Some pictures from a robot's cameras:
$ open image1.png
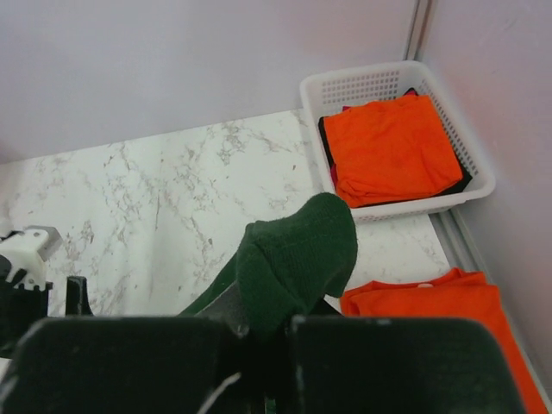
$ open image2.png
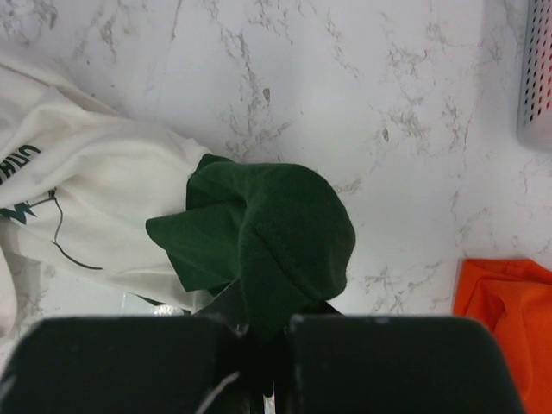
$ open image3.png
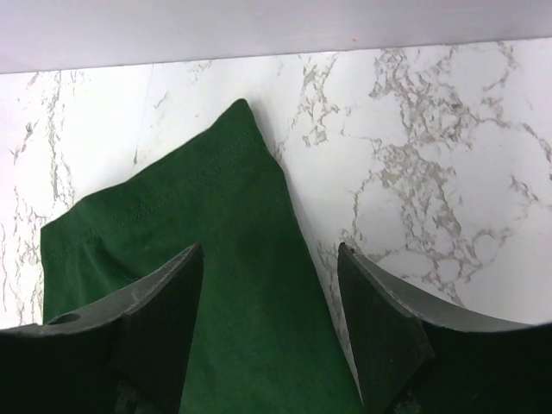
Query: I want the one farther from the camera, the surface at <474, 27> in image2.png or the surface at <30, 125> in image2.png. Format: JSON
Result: {"estimate": "surface at <474, 27> in image2.png"}
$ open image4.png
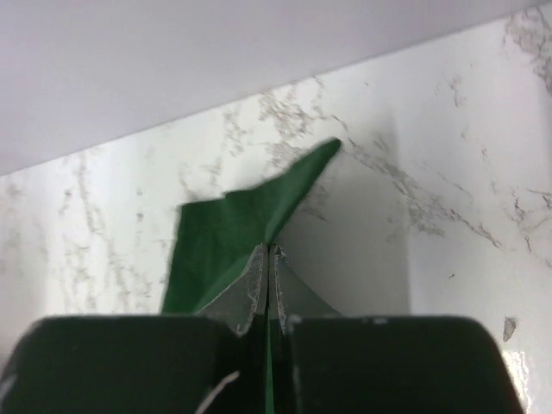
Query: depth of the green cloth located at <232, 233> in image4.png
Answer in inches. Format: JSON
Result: {"estimate_in": 10.8}
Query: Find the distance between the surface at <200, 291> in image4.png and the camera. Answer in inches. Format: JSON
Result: {"estimate_in": 11.2}
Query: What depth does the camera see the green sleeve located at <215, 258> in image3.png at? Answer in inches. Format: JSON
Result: {"estimate_in": 7.0}
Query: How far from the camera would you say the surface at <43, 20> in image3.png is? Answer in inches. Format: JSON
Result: {"estimate_in": 7.4}
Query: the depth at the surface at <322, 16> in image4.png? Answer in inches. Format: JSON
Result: {"estimate_in": 7.5}
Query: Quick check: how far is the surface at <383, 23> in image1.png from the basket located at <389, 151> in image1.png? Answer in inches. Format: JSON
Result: {"estimate_in": 9.9}
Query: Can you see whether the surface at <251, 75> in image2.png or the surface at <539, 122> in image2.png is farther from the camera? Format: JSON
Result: {"estimate": "surface at <251, 75> in image2.png"}
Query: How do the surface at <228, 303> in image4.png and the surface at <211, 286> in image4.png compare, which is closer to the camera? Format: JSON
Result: {"estimate": "surface at <228, 303> in image4.png"}
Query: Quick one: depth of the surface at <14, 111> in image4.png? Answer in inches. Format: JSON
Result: {"estimate_in": 11.5}
